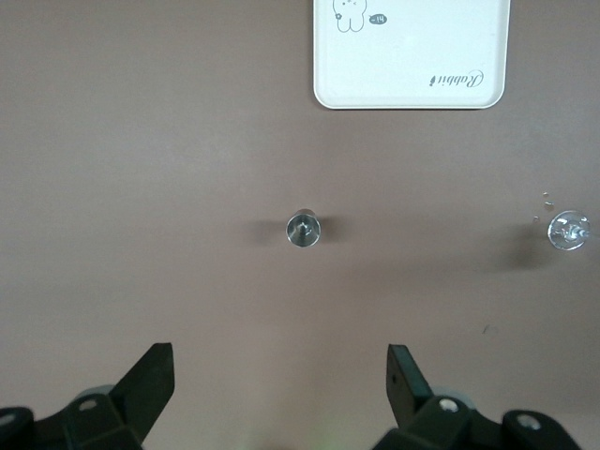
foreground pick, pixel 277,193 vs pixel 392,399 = pixel 392,399
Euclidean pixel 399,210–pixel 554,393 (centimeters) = 45
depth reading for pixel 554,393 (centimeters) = 67
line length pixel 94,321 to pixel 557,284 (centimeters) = 83
